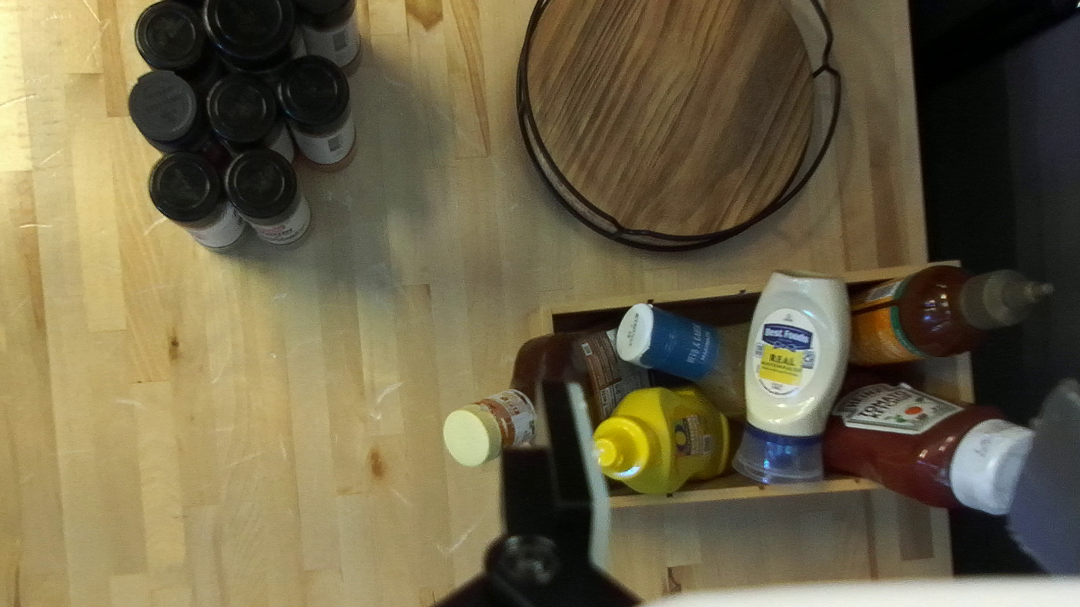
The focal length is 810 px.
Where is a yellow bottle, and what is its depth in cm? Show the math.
Pixel: (661, 445)
Edges: (642, 389), (679, 487)
Span in the image = √((679 - 642)² + (487 - 389)²) = 105 px
True span ≈ 7.0 cm
Depth = focal length × true span / span in the image = 810 × 7.0 / 105 = 54.0 cm
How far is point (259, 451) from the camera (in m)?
0.61
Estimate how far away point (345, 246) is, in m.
0.62
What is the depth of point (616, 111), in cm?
61.3
